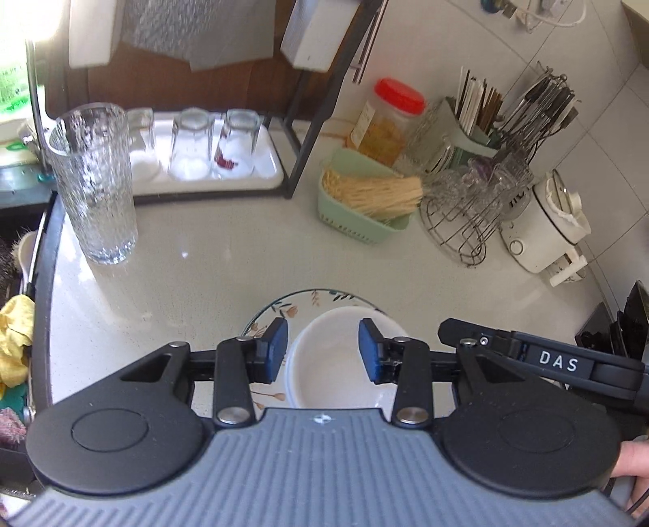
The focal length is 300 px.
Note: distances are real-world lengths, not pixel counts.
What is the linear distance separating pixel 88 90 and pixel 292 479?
41.4cm

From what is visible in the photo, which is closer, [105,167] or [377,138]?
[105,167]

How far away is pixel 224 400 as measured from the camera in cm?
6.4

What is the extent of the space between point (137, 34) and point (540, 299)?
81.8 centimetres

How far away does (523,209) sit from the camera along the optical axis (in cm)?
55.9

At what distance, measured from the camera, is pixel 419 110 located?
17.87 inches

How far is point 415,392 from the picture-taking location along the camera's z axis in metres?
0.069

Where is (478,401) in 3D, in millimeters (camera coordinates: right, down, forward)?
(37, 35, 60)

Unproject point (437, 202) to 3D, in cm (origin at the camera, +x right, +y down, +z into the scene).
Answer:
(22.3, -10.3, 57.1)

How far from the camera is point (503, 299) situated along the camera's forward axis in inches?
19.69

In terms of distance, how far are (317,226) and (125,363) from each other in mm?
299

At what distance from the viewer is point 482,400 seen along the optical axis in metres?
0.060

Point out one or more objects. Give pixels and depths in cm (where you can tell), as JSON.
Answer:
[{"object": "wire glass rack", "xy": [471, 215]}, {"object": "floral plate", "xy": [280, 308], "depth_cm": 28.2}, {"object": "red-lidded jar", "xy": [385, 122], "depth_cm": 46.7}, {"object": "tall textured glass", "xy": [95, 183]}, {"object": "white cooker", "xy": [544, 227], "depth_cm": 51.7}]

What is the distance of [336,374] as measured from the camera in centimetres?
27.4

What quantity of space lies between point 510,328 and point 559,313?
26.0 centimetres

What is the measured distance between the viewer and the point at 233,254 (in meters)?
0.349

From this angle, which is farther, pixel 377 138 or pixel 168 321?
pixel 377 138

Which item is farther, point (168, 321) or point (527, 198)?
point (527, 198)
